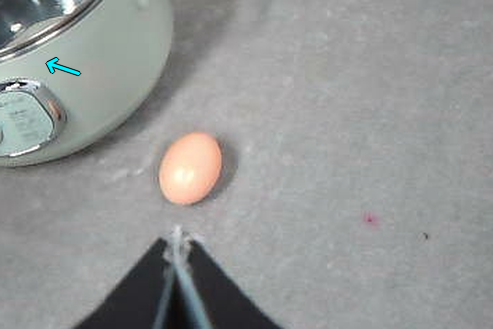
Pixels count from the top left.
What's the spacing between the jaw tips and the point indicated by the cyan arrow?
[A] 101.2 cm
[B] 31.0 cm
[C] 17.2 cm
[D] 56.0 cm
[B]
